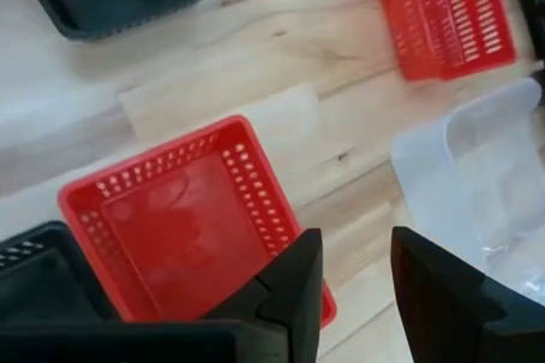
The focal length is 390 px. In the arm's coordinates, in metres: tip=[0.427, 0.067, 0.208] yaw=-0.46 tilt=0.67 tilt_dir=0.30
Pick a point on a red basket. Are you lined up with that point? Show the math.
Red basket: at (179, 228)
Spot straight below the gripper: (198, 226)
Error right in the image ≈ -0.014 m
Error up in the image ≈ -0.001 m
Image right, in the arm's axes = (cos(yaw), sin(yaw)) = (cos(-0.46), sin(-0.46)) = (0.896, -0.444)
Image up, in the arm's axes = (-sin(yaw), cos(yaw)) = (0.444, 0.896)
Move = error right × image right + error up × image up = -0.014 × (0.896, -0.444) + (-0.001) × (0.444, 0.896) = (-0.013, 0.005) m
New position = tip + move = (0.427, 0.067) + (-0.013, 0.005) = (0.414, 0.072) m
Distance to move = √((-0.013)² + 0.005²) = 0.014 m
Lined up (within 0.02 m)? 0.014 < 0.02, so yes
